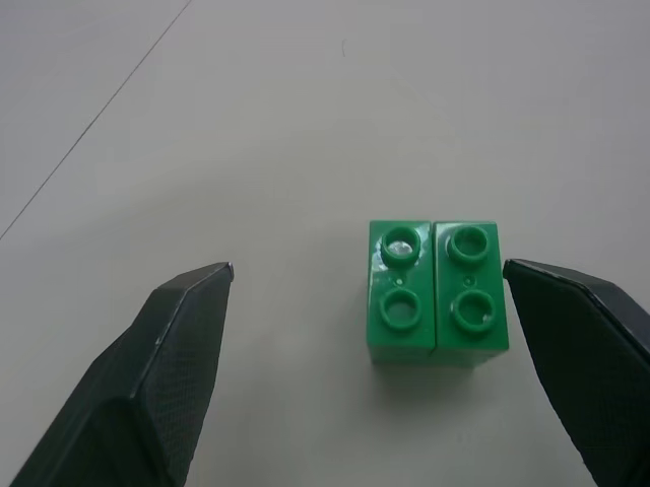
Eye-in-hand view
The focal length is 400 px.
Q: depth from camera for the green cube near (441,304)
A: Around 3.9in.
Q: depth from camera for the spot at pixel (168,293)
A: Around 2.8in.
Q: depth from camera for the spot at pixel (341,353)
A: Around 4.7in.
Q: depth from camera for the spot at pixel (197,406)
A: Around 2.9in.
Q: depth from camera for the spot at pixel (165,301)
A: Around 2.7in.
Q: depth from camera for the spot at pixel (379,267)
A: Around 4.2in.
